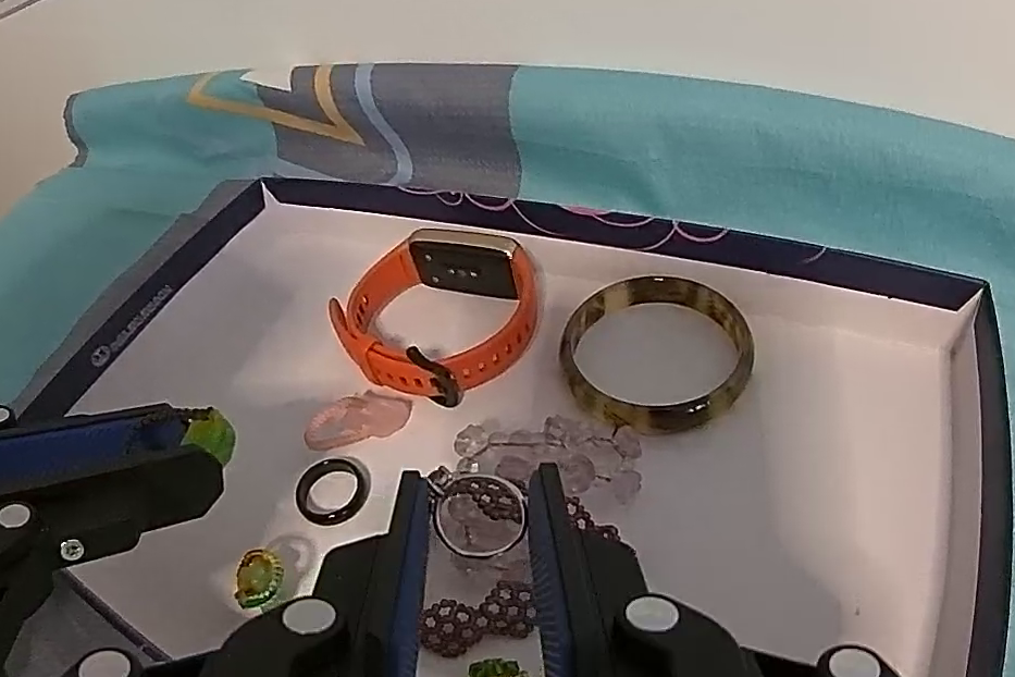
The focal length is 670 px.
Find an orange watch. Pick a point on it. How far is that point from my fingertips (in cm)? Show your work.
Where the fingertips would meet: pixel (479, 510), depth ≈ 12.9 cm
Orange watch: pixel (472, 263), depth ≈ 23.5 cm
Forward = object depth - fingertip depth = 23.5 - 12.9 = 10.6 cm
Right of the fingertips ≈ -0.2 cm
Down from the fingertips ≈ -5.9 cm
Distance = √(forward² + right² + down²) = √(10.6² + (-0.2)² + (-5.9)²) = 12.1 cm
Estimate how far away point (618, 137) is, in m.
0.275
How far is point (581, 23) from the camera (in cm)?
27.2
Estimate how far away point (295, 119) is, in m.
0.372
